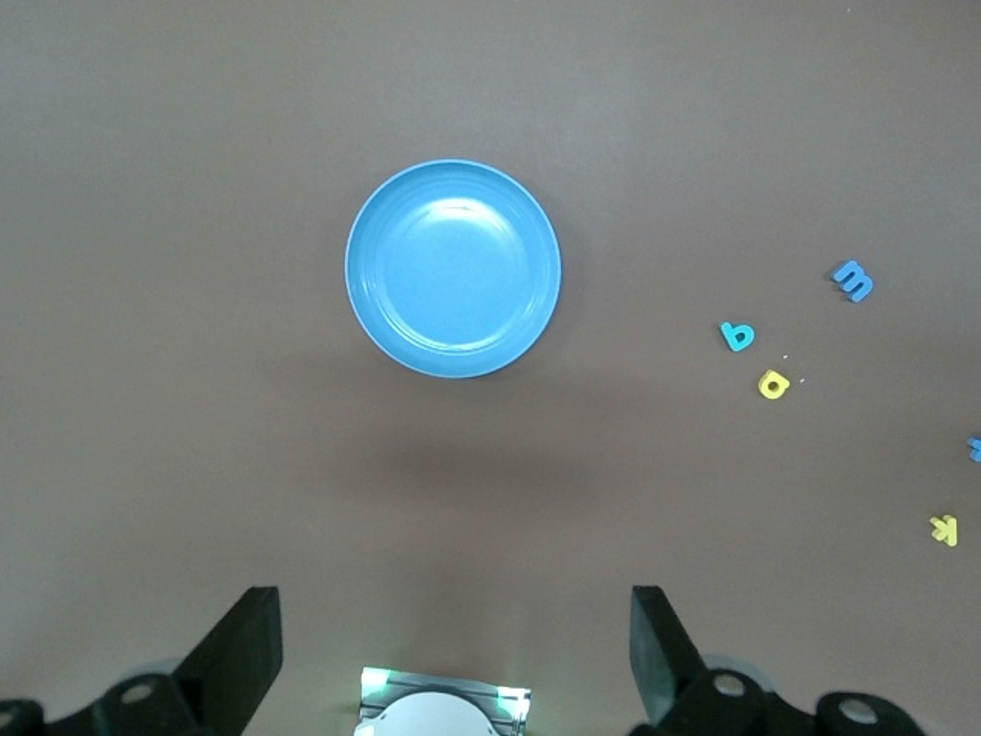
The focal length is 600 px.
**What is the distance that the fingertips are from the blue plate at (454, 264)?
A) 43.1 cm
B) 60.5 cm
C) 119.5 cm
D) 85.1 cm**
A)

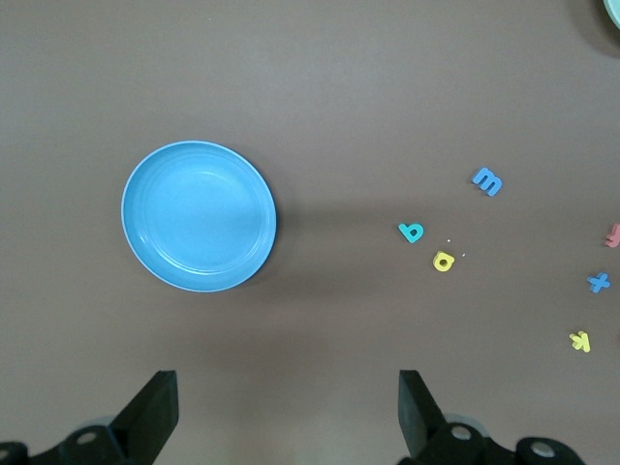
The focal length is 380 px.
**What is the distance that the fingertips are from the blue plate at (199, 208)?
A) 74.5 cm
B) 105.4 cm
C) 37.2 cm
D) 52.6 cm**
C)

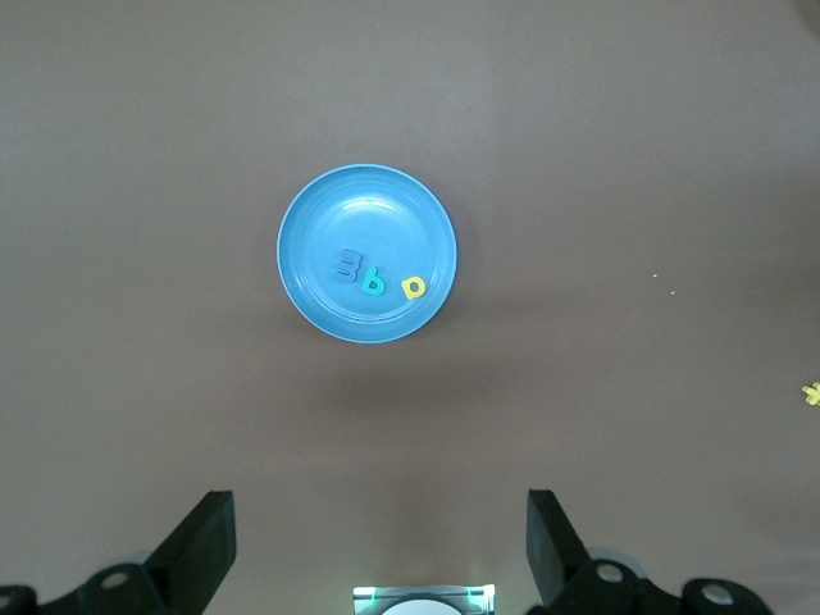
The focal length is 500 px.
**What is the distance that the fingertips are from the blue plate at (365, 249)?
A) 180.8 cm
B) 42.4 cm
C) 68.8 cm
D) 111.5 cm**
B)

